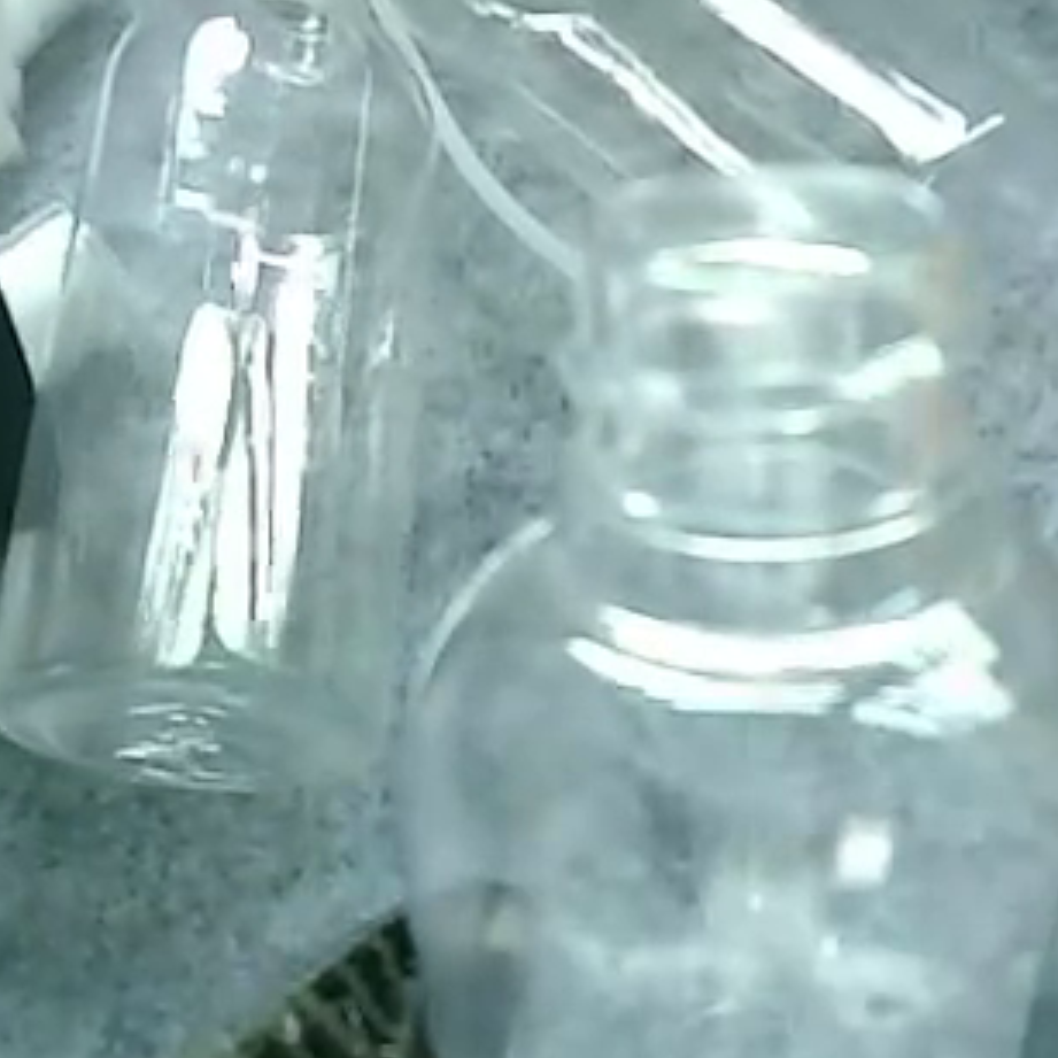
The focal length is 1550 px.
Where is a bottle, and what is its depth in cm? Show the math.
Location: (191, 449)
Edges: (59, 311), (415, 376)
Apparent size = √((415 − 59)² + (376 − 311)²) = 362 px
Actual size ≈ 4.4 cm
Distance = focal length × actual size / apparent size = 1550 × 4.4 / 362 = 18.8 cm
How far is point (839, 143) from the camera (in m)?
0.216
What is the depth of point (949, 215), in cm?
21.0
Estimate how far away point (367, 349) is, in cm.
19.7
